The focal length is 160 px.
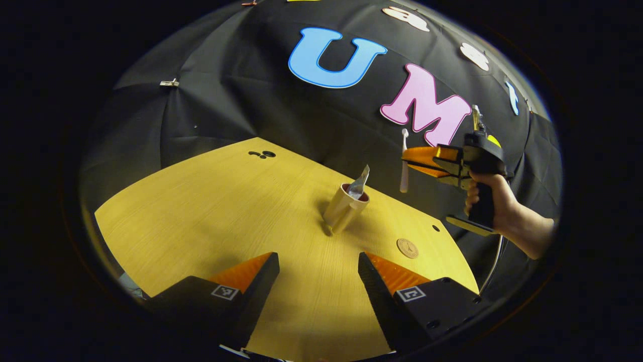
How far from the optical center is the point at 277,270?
13.1 centimetres

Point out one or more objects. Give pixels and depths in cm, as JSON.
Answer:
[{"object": "coaster", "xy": [407, 247], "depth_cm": 38.5}, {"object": "toothpaste", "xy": [358, 184], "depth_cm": 32.3}, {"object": "table", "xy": [211, 211], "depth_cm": 23.7}, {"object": "cup", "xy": [344, 207], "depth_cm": 31.6}]

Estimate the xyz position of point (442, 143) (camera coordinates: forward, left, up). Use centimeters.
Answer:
(50.0, -49.6, 19.2)

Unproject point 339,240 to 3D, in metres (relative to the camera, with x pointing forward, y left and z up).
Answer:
(0.320, -0.039, -0.133)

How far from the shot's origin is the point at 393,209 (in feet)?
1.94

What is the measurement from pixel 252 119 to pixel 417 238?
2.702 ft

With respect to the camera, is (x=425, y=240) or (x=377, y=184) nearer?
(x=425, y=240)

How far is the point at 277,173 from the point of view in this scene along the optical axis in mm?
466

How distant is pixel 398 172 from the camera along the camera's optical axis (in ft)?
2.06

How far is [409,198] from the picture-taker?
0.70 meters

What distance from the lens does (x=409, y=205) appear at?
719 mm

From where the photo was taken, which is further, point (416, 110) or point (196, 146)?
point (196, 146)

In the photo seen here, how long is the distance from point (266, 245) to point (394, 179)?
60.1cm

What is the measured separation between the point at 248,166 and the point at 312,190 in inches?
7.99

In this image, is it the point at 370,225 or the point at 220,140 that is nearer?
the point at 370,225

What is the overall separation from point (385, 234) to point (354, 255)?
164mm

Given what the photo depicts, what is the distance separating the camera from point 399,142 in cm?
54.7

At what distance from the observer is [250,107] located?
0.55 m
